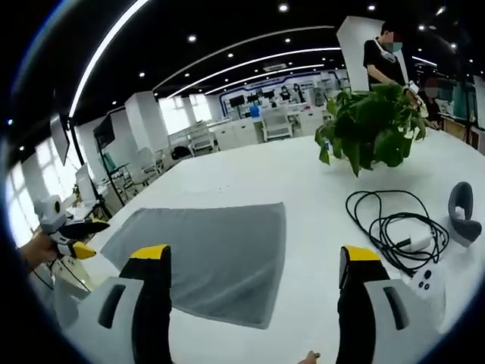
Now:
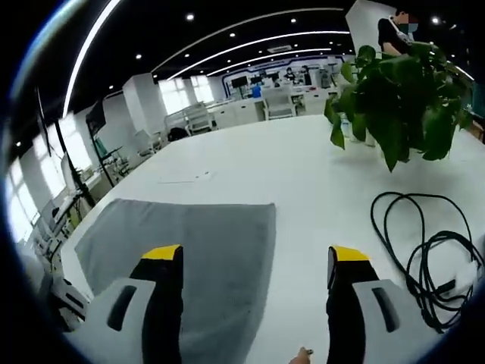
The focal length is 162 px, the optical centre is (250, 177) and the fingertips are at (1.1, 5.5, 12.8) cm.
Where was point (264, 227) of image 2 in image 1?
[277, 221]
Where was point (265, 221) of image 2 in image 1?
[277, 216]
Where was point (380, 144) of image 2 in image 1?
[349, 160]
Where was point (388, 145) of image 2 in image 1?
[355, 160]
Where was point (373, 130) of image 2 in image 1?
[345, 151]
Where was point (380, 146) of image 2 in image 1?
[350, 161]
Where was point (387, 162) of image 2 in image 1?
[354, 171]
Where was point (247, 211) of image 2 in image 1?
[262, 209]
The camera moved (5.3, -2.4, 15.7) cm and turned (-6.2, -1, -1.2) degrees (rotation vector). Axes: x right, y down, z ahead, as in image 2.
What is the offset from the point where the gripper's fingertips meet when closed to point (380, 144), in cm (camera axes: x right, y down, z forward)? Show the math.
Same point in image 1: (349, 160)
Lens distortion: too large to triangulate
Depth by eye: about 20.9 cm
Right of the camera: about 22.3 cm
Down from the camera: about -5.8 cm
From the fingertips = (right, down, depth) - fingertips = (22.3, -5.8, 20.9) - (1.1, 5.5, 12.8) = (21.2, -11.3, 8.1) cm
Is that point where the fingertips would close? no
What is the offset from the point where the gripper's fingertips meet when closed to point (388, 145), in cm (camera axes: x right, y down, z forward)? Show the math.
Same point in image 1: (355, 160)
Lens distortion: too large to triangulate
Depth by eye: about 18.8 cm
Right of the camera: about 22.4 cm
Down from the camera: about -5.2 cm
From the fingertips = (right, down, depth) - fingertips = (22.4, -5.2, 18.8) - (1.1, 5.5, 12.8) = (21.3, -10.7, 6.0) cm
Is that point where the fingertips would close? no
